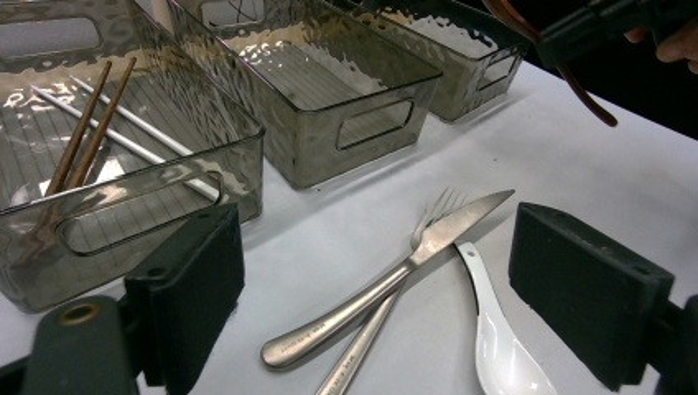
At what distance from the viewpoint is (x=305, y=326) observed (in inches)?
8.45

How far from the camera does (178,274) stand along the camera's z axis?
2.55 inches

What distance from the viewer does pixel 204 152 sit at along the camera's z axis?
7.83 inches

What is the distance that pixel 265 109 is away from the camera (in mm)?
282

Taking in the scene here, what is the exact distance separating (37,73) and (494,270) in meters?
0.444

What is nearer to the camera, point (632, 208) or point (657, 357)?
point (657, 357)

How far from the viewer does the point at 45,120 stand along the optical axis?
308 mm

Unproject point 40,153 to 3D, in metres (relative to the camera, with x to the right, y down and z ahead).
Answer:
(-0.243, -0.035, 0.280)

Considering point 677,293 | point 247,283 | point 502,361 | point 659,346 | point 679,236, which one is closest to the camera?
point 659,346

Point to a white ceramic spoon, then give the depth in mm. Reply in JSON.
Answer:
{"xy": [494, 338], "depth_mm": 218}

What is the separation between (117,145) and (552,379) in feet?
1.194

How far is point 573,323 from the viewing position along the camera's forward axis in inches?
2.96

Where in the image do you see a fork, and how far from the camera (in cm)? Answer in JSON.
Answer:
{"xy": [387, 313], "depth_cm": 23.0}

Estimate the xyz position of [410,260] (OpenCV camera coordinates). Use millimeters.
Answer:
(43, 43, 247)

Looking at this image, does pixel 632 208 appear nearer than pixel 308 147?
No

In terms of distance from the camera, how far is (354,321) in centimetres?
22.2

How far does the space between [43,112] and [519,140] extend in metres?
0.472

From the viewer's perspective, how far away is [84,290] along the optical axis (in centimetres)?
20.4

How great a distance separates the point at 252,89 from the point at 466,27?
34.9 cm

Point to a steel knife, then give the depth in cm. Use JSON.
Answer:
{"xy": [387, 278], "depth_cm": 23.8}
